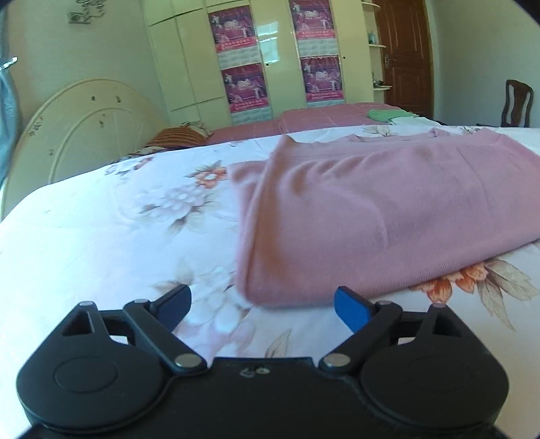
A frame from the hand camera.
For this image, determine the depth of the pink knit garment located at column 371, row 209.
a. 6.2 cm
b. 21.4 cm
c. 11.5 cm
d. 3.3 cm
b
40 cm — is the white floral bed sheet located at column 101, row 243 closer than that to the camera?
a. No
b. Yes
b
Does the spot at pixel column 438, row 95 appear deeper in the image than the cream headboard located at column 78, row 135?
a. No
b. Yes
b
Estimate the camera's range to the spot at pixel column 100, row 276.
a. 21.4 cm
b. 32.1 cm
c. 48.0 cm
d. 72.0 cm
a
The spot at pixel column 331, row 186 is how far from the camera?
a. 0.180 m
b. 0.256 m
b
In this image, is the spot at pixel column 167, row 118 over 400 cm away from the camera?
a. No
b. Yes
a
